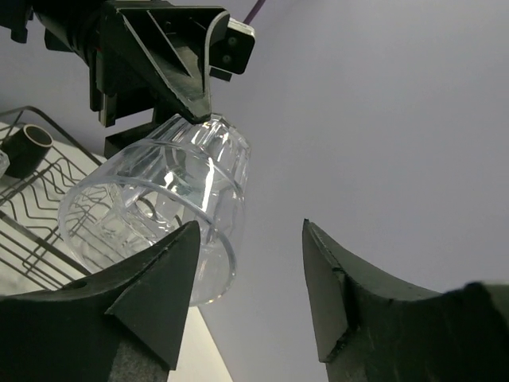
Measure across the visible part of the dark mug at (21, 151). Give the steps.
Actual size ≈ 10.0 cm
Edges: (6, 175), (38, 127)
Size in pixels = √((38 - 6)² + (175 - 127)²) = 58 px
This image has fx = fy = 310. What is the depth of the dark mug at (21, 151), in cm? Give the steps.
Depth = focal length × actual size / size in pixels = 310 × 10.0 / 58 = 53.4 cm
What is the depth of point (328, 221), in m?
0.691
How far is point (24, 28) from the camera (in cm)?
23.3
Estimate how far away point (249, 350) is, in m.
0.708
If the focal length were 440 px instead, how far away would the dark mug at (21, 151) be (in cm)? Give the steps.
Depth = focal length × actual size / size in pixels = 440 × 10.0 / 58 = 75.9 cm
